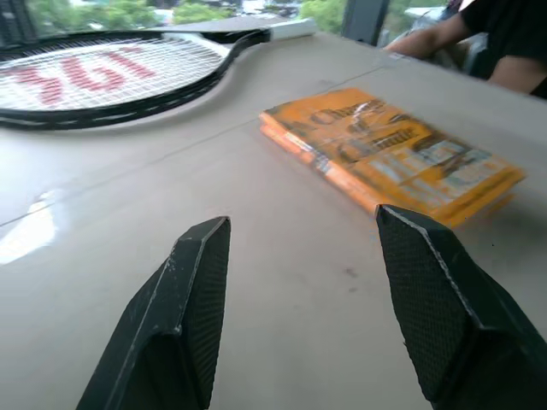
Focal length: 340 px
The camera sees point (20, 103) at a depth of 0.372 m.
The distance between the lens and point (479, 161) is 0.302 m.
Looking at point (461, 390) and point (220, 273), what sits nearer the lens is point (461, 390).
